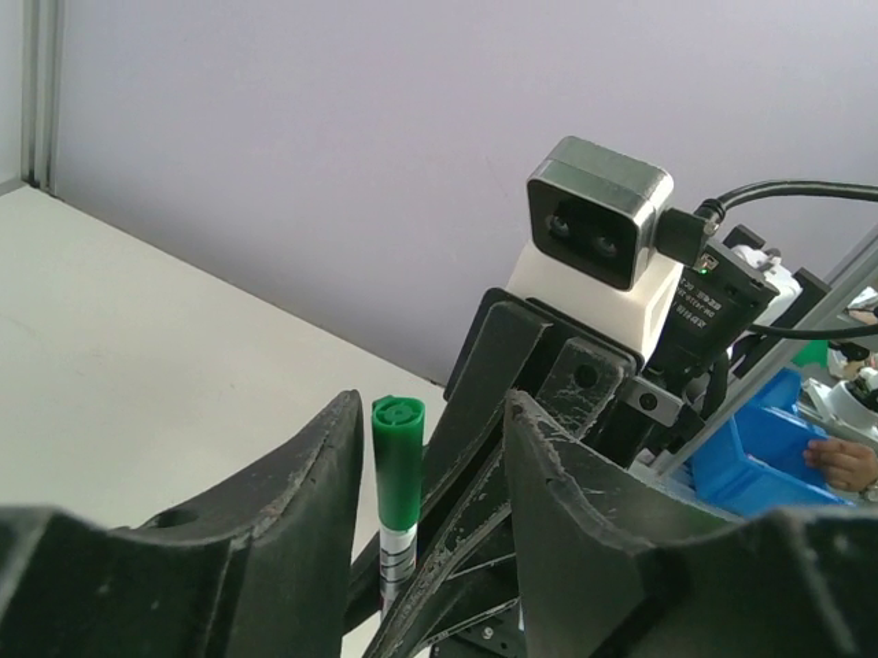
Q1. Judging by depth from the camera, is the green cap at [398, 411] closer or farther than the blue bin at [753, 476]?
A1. Closer.

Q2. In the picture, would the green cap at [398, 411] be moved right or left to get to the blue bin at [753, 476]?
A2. Right.

